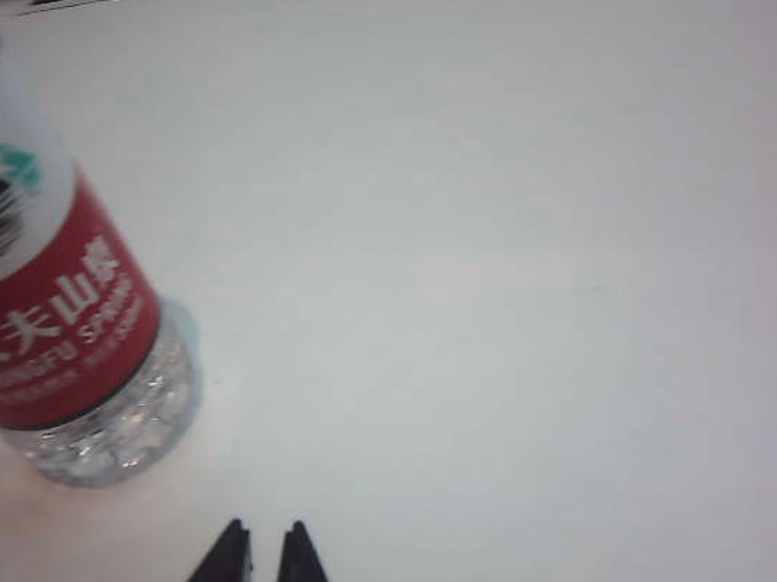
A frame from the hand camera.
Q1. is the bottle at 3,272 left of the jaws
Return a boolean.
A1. True

